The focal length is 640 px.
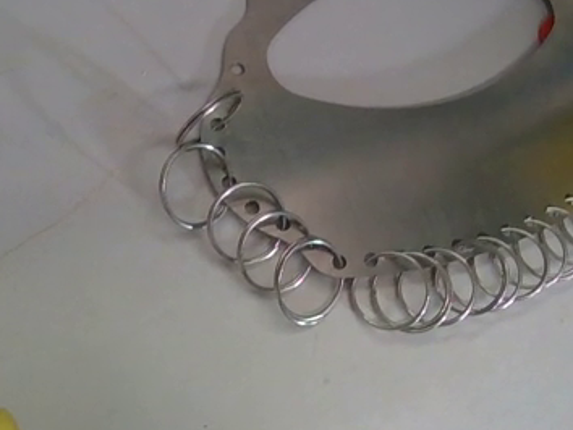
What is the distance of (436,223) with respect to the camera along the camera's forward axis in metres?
0.197

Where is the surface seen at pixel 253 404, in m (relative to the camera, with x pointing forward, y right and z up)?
(0.168, -0.009, -0.050)

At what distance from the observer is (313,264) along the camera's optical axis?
18.2 centimetres

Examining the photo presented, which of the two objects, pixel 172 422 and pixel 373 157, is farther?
pixel 373 157

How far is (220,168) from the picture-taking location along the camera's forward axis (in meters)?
0.180

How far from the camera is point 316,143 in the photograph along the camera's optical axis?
0.192 m

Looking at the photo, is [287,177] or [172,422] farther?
[287,177]

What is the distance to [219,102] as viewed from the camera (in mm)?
185

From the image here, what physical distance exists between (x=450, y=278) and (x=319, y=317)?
1.74 inches

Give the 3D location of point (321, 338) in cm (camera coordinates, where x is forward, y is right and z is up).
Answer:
(17.8, 1.0, -3.4)

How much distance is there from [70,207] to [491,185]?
0.426 ft

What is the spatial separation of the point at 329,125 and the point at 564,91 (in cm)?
9.3

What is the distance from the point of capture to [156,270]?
0.169 meters

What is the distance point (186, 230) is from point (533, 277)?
0.112 meters

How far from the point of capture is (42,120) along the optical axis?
16.9 cm

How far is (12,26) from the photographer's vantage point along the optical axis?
173 mm

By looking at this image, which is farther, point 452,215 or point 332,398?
point 452,215
